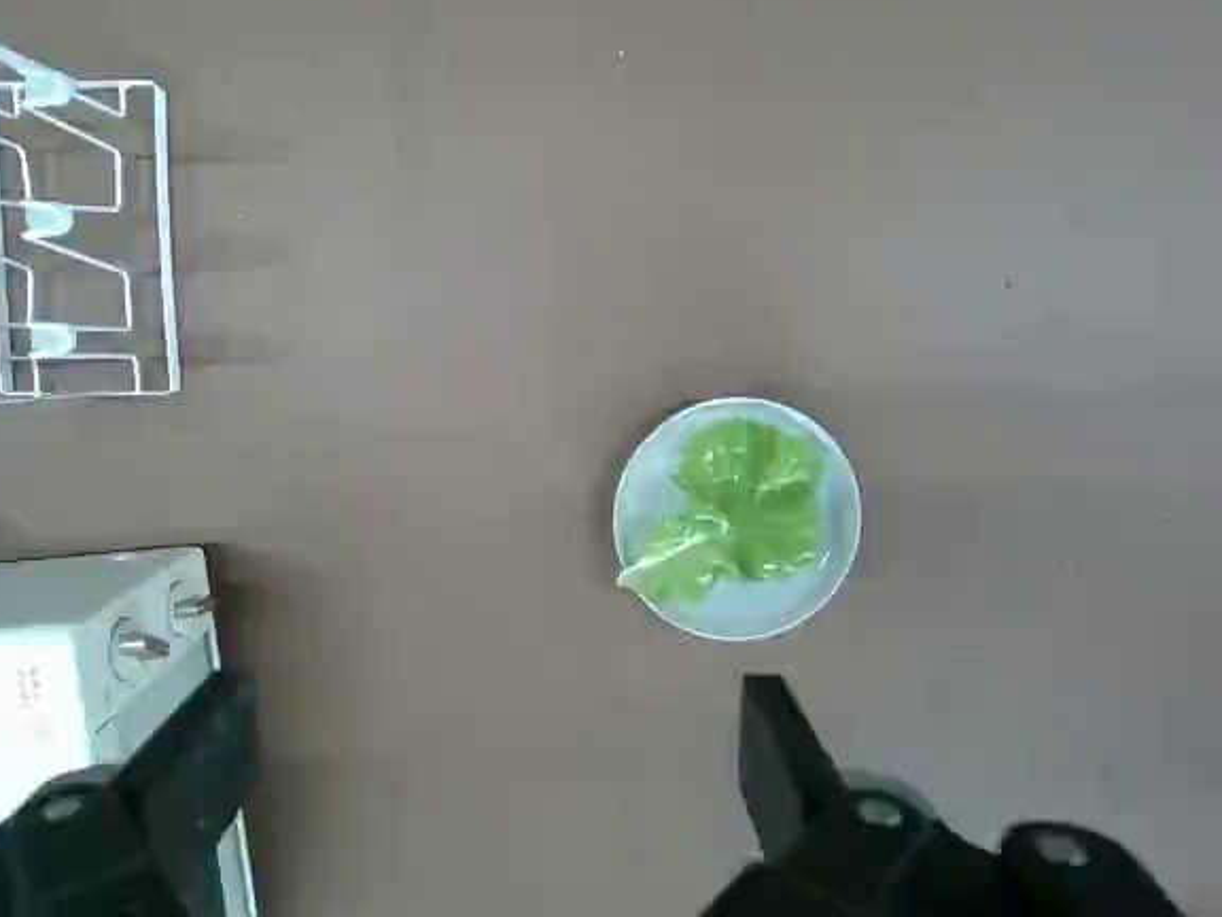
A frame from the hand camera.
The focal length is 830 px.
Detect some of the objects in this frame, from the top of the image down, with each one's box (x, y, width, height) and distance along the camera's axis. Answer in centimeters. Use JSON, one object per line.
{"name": "white plate", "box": [613, 397, 248, 244], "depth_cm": 62.3}
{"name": "green lettuce leaf", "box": [619, 420, 204, 183], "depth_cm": 61.5}

